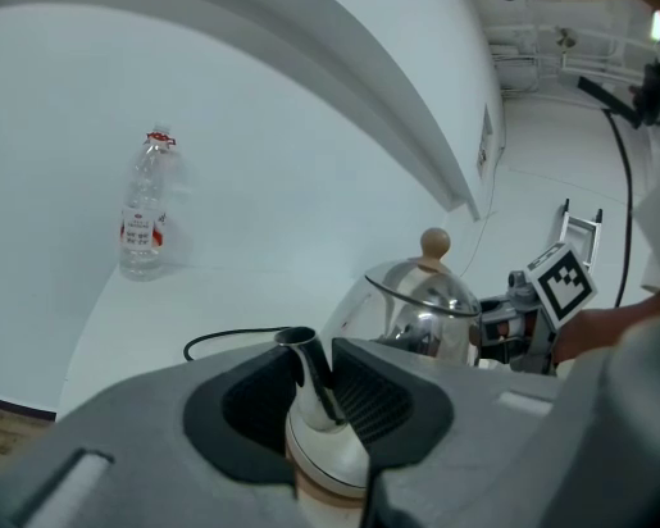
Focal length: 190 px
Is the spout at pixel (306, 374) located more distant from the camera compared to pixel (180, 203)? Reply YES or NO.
NO
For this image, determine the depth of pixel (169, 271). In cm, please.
It's 39 centimeters away.
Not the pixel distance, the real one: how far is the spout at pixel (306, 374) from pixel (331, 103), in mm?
I'd say 676 millimeters.
